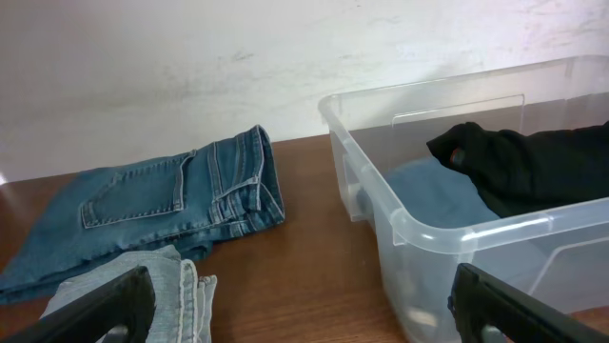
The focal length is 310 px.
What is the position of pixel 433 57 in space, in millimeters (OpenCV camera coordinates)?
(249, -224, 600)

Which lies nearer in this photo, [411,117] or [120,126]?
[411,117]

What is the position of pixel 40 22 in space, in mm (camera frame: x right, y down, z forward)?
(-431, -243, 497)

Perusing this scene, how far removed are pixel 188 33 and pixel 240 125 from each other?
7.20 inches

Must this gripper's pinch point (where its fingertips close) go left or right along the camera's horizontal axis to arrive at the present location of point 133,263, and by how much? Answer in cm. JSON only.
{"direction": "left", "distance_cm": 13.5}

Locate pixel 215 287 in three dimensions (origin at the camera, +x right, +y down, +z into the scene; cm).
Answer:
(-8.6, 10.9, 29.2)

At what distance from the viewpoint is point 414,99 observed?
40.0 centimetres

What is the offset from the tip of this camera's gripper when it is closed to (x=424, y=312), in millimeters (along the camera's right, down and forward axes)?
(85, 66, 122)

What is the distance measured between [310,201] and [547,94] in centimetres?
35.8

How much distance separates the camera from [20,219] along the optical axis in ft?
1.588

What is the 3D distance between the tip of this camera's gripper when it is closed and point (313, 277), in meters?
0.233

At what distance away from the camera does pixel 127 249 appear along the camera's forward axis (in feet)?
1.118

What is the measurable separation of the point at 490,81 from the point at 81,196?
1.939 feet

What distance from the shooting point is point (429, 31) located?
0.578m

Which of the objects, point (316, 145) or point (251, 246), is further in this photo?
point (316, 145)

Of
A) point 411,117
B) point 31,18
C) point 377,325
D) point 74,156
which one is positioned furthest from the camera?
point 74,156

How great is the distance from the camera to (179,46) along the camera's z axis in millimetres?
537

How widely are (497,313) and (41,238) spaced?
1.580 feet

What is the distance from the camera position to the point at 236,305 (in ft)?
0.973

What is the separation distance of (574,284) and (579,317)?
0.117ft

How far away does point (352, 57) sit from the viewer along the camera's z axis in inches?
22.93

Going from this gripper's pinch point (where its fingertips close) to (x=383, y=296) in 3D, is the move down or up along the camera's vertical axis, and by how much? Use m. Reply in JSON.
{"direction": "down", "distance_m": 0.082}

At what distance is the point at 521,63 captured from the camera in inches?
24.73

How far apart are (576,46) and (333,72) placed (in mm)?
505

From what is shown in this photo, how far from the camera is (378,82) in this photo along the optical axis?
609mm

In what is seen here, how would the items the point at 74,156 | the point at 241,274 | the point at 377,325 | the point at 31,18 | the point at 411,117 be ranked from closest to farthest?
the point at 377,325 < the point at 241,274 < the point at 411,117 < the point at 31,18 < the point at 74,156

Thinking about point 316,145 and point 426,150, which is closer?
point 426,150
